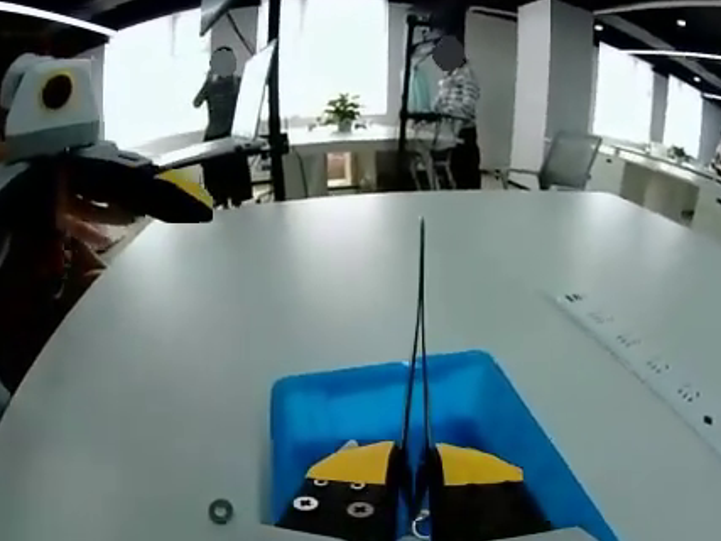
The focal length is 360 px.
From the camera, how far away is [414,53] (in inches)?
66.83

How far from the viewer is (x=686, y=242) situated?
1.620ft

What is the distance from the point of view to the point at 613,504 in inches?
5.03

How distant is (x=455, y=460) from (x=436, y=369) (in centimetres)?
10.1

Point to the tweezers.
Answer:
(419, 359)

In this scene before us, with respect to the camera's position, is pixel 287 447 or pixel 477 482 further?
pixel 287 447

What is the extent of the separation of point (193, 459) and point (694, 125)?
6934 mm

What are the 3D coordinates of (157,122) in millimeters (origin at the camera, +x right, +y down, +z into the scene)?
(-2604, -1830, 3682)

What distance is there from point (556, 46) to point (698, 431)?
4.246m

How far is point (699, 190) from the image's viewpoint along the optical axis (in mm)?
1458

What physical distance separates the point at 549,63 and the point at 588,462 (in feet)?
13.700

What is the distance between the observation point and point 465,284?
0.371m

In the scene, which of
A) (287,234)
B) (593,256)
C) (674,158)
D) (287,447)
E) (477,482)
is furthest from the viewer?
(674,158)

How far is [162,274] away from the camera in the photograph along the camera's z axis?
1.405ft

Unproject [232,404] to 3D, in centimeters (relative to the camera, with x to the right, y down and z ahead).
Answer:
(-9.4, 9.2, 22.9)

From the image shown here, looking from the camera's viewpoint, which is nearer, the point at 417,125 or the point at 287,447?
the point at 287,447

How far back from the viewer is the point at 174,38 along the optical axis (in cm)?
331.6

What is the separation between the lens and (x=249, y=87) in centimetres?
83.1

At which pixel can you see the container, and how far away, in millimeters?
(333, 413), 185 millimeters
